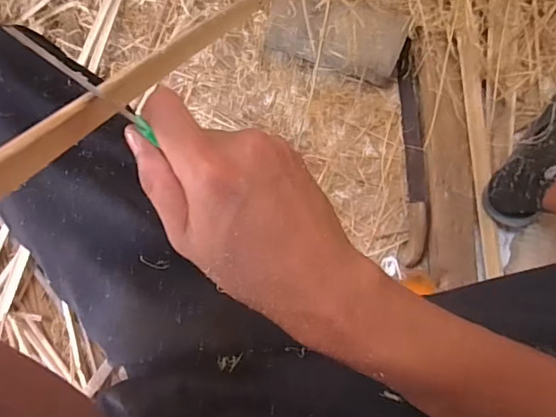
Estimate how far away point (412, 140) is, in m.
0.716
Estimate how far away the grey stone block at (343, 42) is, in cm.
74.7
